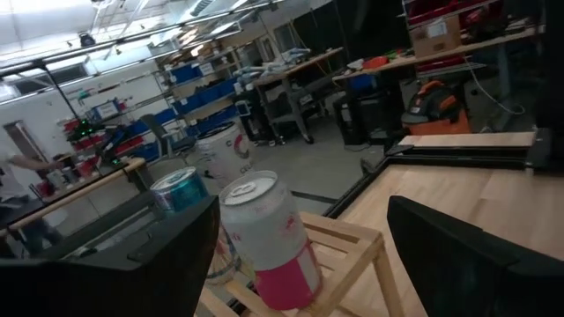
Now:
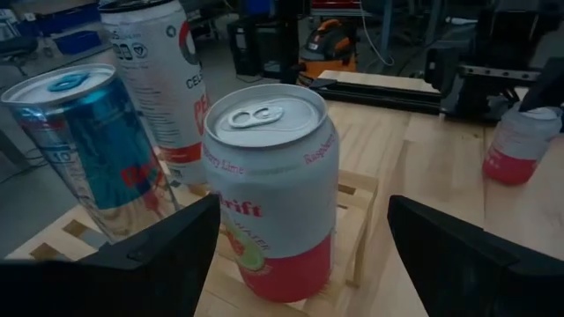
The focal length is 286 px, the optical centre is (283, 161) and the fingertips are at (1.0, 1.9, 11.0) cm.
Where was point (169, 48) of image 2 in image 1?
[228, 152]
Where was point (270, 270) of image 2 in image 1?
[261, 280]
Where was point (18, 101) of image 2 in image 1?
[155, 188]
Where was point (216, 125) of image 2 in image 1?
[226, 196]
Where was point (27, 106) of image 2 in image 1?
[158, 190]
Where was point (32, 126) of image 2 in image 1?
[159, 199]
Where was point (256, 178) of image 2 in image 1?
[239, 220]
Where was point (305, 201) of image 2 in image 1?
[266, 231]
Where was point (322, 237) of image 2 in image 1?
[291, 257]
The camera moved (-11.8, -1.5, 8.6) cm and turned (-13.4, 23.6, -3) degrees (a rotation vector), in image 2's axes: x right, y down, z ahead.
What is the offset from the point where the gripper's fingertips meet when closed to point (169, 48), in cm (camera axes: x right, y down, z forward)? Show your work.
Match in image 1: (228, 152)
Lens distortion: small
Without the rotation = (228, 152) rotated by (13.4, -23.6, 3) degrees = (83, 66)
Shift in x = 83 - 169 = -86 px
Pixels from centre = 83 - 283 = -200 px
Depth = (focal length · move right - pixels from centre · move ahead) / shift = (286 · (-11.8) - (-200) · 8.6) / (-86) = (-3374.8 - (-1720)) / (-86) = -1654.8 / (-86) = 19.2 cm
Right of the camera = (x - centre x) · depth / focal length = (169 - 283) · 19.2 / 286 = -7.7 cm
Down from the camera = (y - centre y) · depth / focal length = (48 - 161) · 19.2 / 286 = -7.6 cm
Offset = (right, down, depth) - fingertips = (-7.7, -7.6, 19.2) - (1.0, 1.9, 11.0) = (-8.7, -9.5, 8.2) cm
Would closing now pinch that exact spot? no
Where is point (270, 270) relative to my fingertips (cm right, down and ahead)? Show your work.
Match in image 1: (261, 280)
Lens distortion: small
Without the rotation = (261, 280) rotated by (13.4, -23.6, 3) degrees = (132, 212)
Shift in x = 132 - 270 = -138 px
Pixels from centre = 132 - 283 = -151 px
Depth = (focal length · move right - pixels from centre · move ahead) / shift = (286 · (-11.8) - (-151) · 8.6) / (-138) = (-3374.8 - (-1298.6)) / (-138) = -2076.2 / (-138) = 15.0 cm
Right of the camera = (x - centre x) · depth / focal length = (270 - 283) · 15.0 / 286 = -0.7 cm
Down from the camera = (y - centre y) · depth / focal length = (270 - 161) · 15.0 / 286 = 5.7 cm
Offset = (right, down, depth) - fingertips = (-0.7, 5.7, 15.0) - (1.0, 1.9, 11.0) = (-1.7, 3.8, 4.0) cm
Would closing now pinch that exact spot? no
